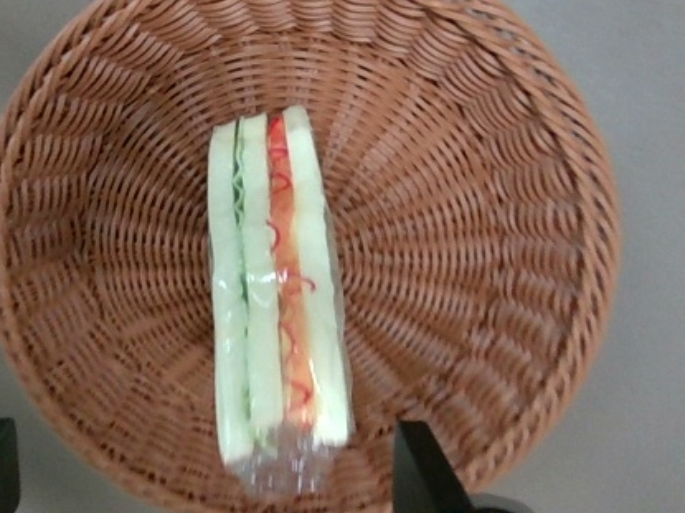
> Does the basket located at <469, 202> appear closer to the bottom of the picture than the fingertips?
Nope.
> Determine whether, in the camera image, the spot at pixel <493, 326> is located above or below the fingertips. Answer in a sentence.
In the camera image, the spot at pixel <493, 326> is above the fingertips.
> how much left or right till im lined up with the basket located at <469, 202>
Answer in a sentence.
For the fingers to line up with the basket located at <469, 202>, the hand should shift 11.9 centimeters right.
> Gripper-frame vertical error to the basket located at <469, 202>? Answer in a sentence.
The up/down move of the end effector in its own frame that lines it up with the basket located at <469, 202> is 3.7 centimeters up.
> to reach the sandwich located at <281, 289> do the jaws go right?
yep
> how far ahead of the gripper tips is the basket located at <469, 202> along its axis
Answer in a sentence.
The approach-axis offset between the TCP and the basket located at <469, 202> is 16.5 centimeters.
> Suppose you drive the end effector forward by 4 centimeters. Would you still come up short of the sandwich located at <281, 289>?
yep
